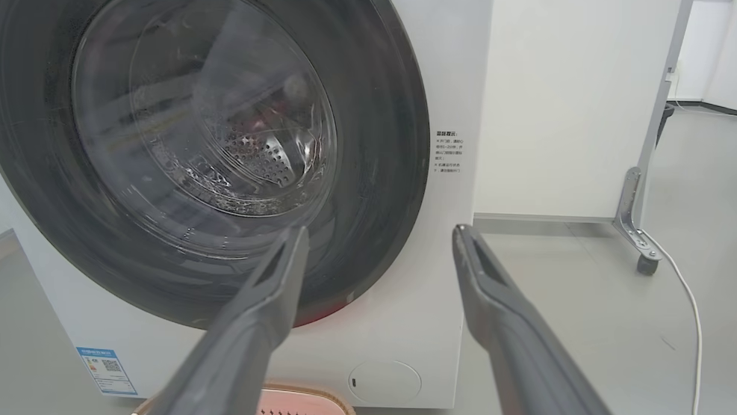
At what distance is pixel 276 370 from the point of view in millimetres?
547

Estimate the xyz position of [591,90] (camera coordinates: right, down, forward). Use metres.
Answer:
(0.556, -0.294, 0.904)

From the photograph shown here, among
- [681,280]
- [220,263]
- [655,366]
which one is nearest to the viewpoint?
[220,263]

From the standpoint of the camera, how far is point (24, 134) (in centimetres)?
42.6

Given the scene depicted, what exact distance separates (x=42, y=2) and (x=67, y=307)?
38.8 cm

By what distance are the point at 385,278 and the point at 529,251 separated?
0.71m

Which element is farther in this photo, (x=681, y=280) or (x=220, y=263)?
(x=681, y=280)

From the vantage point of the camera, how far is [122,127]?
46.3cm

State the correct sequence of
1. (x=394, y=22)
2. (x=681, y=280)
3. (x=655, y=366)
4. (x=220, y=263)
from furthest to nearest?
(x=681, y=280), (x=655, y=366), (x=220, y=263), (x=394, y=22)

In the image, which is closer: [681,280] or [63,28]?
[63,28]

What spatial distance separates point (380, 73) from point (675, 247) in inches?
44.07

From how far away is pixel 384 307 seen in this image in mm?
491

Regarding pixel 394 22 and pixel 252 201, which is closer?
pixel 394 22

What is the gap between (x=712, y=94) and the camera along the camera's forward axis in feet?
8.07

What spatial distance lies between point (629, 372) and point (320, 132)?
0.69 meters

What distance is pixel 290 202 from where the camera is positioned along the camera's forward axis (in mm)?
481

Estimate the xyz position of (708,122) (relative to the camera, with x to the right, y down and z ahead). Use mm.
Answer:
(2391, -607, 2440)

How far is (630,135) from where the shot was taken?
0.94m

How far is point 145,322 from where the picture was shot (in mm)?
526

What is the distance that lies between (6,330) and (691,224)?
6.347 feet

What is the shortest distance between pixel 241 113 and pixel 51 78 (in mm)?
191

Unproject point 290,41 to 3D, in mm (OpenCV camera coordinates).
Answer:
(-76, -163, 379)

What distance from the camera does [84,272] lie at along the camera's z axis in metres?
0.48
